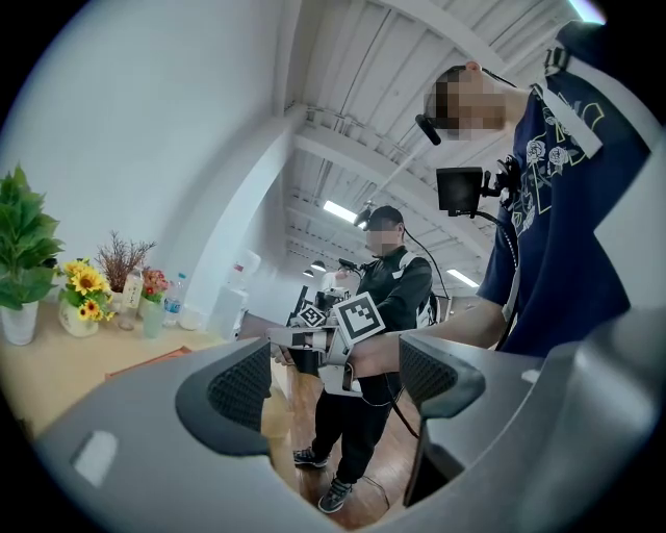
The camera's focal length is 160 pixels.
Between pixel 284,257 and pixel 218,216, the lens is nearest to pixel 218,216.
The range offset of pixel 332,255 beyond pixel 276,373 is 4.02 m.
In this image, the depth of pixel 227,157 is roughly 1.03 m.
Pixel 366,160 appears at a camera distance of 1.79 m.
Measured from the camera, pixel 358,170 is 1.87 m away.
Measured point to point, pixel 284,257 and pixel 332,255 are 1.36 m apart.
